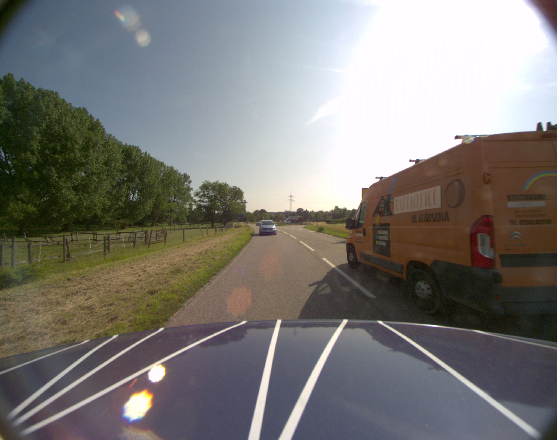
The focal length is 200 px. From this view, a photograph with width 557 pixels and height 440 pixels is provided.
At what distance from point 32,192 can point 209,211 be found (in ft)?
126

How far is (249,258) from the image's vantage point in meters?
8.67

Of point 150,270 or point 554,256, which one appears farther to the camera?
point 150,270

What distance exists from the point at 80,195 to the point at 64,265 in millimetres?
50567

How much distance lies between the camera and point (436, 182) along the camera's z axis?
111 inches

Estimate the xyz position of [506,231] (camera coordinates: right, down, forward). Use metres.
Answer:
(2.22, 0.09, 1.91)

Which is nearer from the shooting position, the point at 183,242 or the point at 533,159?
the point at 533,159

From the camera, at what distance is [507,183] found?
193 cm

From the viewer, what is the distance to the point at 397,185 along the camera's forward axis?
151 inches

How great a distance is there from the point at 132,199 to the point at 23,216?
4617cm

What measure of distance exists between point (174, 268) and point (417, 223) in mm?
7176

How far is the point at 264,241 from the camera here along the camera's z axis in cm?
1493

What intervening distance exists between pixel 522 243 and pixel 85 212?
64.6m

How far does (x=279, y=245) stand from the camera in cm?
1278

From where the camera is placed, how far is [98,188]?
47154 millimetres

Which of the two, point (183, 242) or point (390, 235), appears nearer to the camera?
point (390, 235)

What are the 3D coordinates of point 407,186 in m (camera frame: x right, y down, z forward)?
(2.28, -0.63, 3.50)

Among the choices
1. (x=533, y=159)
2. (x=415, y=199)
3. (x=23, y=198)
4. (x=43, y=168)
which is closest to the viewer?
(x=533, y=159)

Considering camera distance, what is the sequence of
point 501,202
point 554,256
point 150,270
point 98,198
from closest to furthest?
point 554,256 < point 501,202 < point 150,270 < point 98,198

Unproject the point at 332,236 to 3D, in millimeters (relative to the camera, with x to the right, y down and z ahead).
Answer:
(4862, 1292, 18130)

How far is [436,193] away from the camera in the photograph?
279 centimetres

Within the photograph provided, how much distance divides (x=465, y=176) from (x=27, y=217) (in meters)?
64.9

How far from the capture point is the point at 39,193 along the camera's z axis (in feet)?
138
